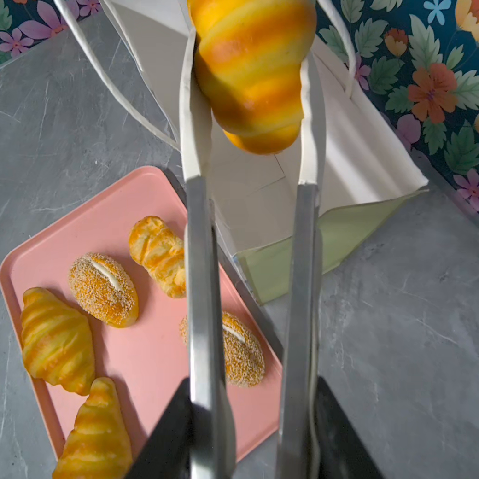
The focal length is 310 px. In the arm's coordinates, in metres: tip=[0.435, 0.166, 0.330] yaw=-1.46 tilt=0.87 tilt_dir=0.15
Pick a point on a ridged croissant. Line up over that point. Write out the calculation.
Ridged croissant: at (249, 49)
Spot straight below the gripper: (247, 393)
Offset right in the picture ≈ 0.003 m
Offset up in the picture ≈ 0.098 m
Picture right, in the arm's axes = (cos(yaw), sin(yaw)) = (cos(-1.46), sin(-1.46)) = (0.111, -0.994)
Picture up, in the arm's axes = (-sin(yaw), cos(yaw)) = (0.994, 0.111)
Move = offset right * picture right + offset up * picture up = 0.003 * (0.111, -0.994) + 0.098 * (0.994, 0.111) = (0.098, 0.008) m
New position = tip + move = (0.435, 0.166) + (0.098, 0.008) = (0.533, 0.174) m
Distance to move = sqrt(0.098^2 + 0.008^2) = 0.098 m
Already lined up (within 0.02 m)? 0.098 >= 0.02, so no
